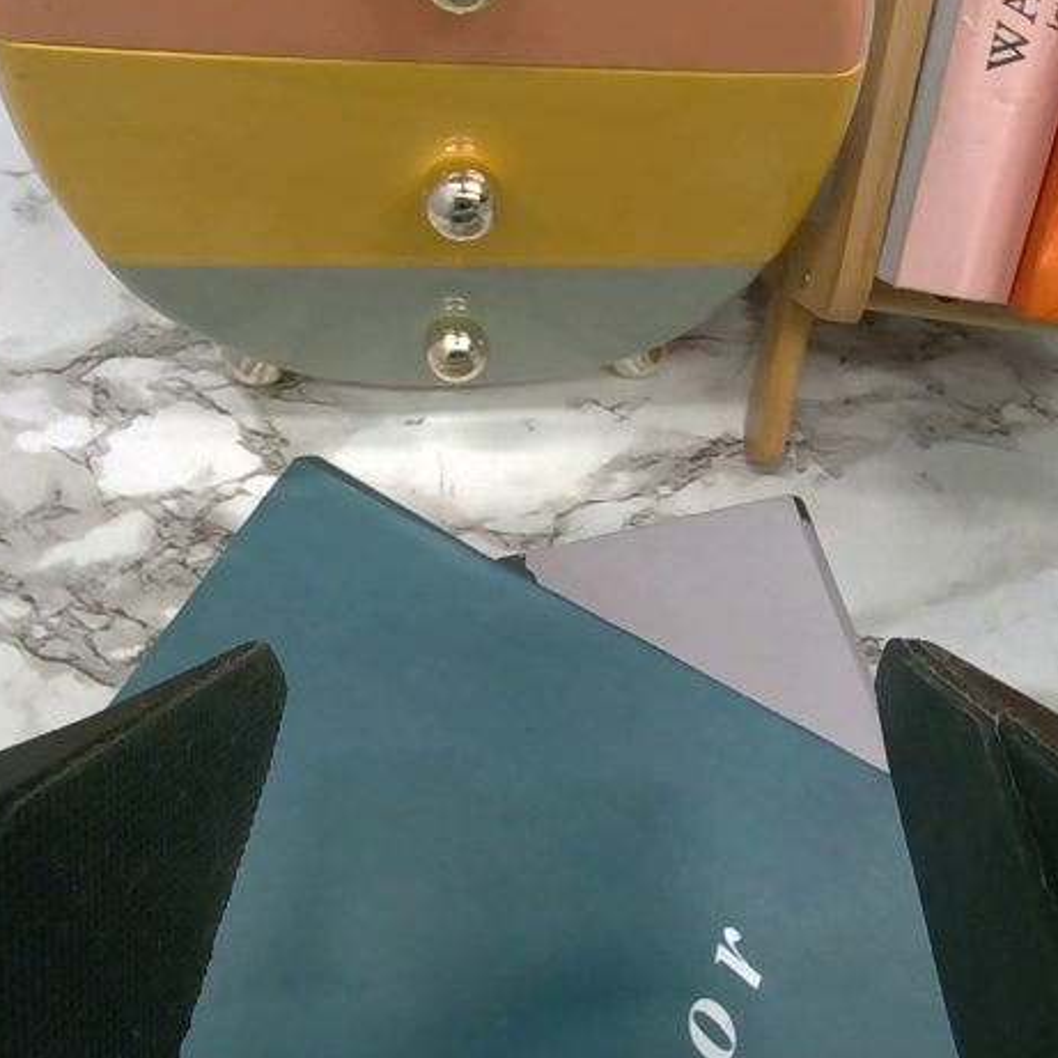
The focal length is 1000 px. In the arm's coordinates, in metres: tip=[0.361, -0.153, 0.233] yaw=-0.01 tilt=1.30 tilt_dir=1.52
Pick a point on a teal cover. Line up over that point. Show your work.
Teal cover: pixel (517, 827)
Going straight down, the gripper lands at: (542, 751)
Error right in the picture ≈ -0.005 m
Error up in the picture ≈ -0.015 m
Picture right, in the arm's axes = (cos(yaw), sin(yaw)) = (cos(-0.01), sin(-0.01)) = (1.000, -0.010)
Picture up, in the arm's axes = (-sin(yaw), cos(yaw)) = (0.010, 1.000)
Move = error right × picture right + error up × picture up = -0.005 × (1.000, -0.010) + (-0.015) × (0.010, 1.000) = (-0.005, -0.015) m
New position = tip + move = (0.361, -0.153) + (-0.005, -0.015) = (0.356, -0.168) m
Distance to move = √((-0.005)² + (-0.015)²) = 0.016 m
Lined up before the move (within 0.02 m)? 0.016 < 0.02, so yes
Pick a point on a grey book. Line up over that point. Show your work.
Grey book: pixel (724, 607)
Going straight down, the gripper lands at: (542, 751)
Error right in the picture ≈ 0.052 m
Error up in the picture ≈ 0.050 m
Picture right, in the arm's axes = (cos(yaw), sin(yaw)) = (cos(-0.01), sin(-0.01)) = (1.000, -0.010)
Picture up, in the arm's axes = (-sin(yaw), cos(yaw)) = (0.010, 1.000)
Move = error right × picture right + error up × picture up = 0.052 × (1.000, -0.010) + 0.050 × (0.010, 1.000) = (0.052, 0.049) m
New position = tip + move = (0.361, -0.153) + (0.052, 0.049) = (0.413, -0.104) m
Distance to move = √(0.052² + 0.049²) = 0.071 m
Lined up before the move (within 0.02 m)? 0.071 ≥ 0.02, so no
